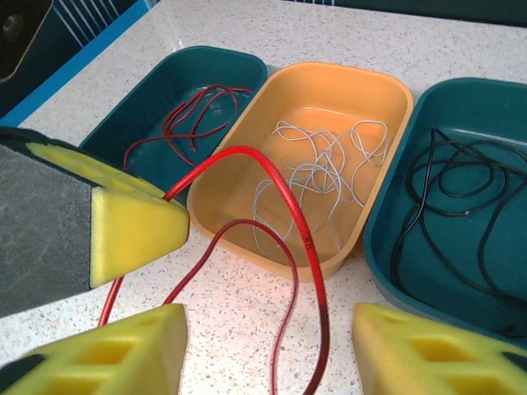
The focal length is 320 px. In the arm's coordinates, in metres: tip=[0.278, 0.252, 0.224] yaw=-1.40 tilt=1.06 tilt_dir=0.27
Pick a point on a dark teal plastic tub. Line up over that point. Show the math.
Dark teal plastic tub: at (471, 109)
Where the gripper would land: (313, 382)
Offset right in the image ≈ 0.188 m
Offset up in the image ≈ 0.244 m
Image right, in the arm's axes = (cos(yaw), sin(yaw)) = (cos(-1.40), sin(-1.40)) = (0.170, -0.985)
Image up, in the arm's axes = (-sin(yaw), cos(yaw)) = (0.985, 0.170)
Move = offset right * image right + offset up * image up = 0.188 * (0.170, -0.985) + 0.244 * (0.985, 0.170) = (0.272, -0.144) m
New position = tip + move = (0.278, 0.252) + (0.272, -0.144) = (0.550, 0.108) m
Distance to move = sqrt(0.272^2 + (-0.144)^2) = 0.308 m
Lined up before the move (within 0.02 m)? 0.308 >= 0.02, so no
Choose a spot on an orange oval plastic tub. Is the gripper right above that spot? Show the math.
Orange oval plastic tub: at (311, 95)
Where the gripper would land: (313, 382)
Offset right in the image ≈ 0.026 m
Offset up in the image ≈ 0.310 m
Image right, in the arm's axes = (cos(yaw), sin(yaw)) = (cos(-1.40), sin(-1.40)) = (0.170, -0.985)
Image up, in the arm's axes = (-sin(yaw), cos(yaw)) = (0.985, 0.170)
Move = offset right * image right + offset up * image up = 0.026 * (0.170, -0.985) + 0.310 * (0.985, 0.170) = (0.310, 0.027) m
New position = tip + move = (0.278, 0.252) + (0.310, 0.027) = (0.588, 0.279) m
Distance to move = sqrt(0.310^2 + 0.027^2) = 0.311 m
Lined up (within 0.02 m)? 0.311 >= 0.02, so no
